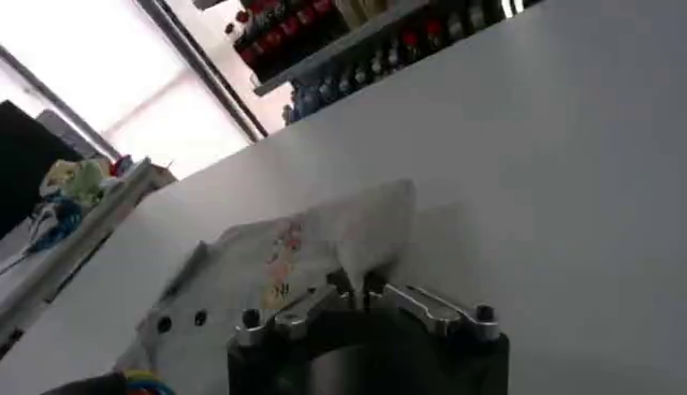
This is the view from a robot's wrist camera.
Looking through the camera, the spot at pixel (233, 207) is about 496 millimeters away.
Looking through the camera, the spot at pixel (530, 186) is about 235 millimeters away.
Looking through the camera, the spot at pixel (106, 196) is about 1169 millimeters away.
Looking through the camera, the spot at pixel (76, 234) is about 1065 millimeters away.
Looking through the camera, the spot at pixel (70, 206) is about 1145 millimeters away.
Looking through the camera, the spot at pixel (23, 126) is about 1297 millimeters away.
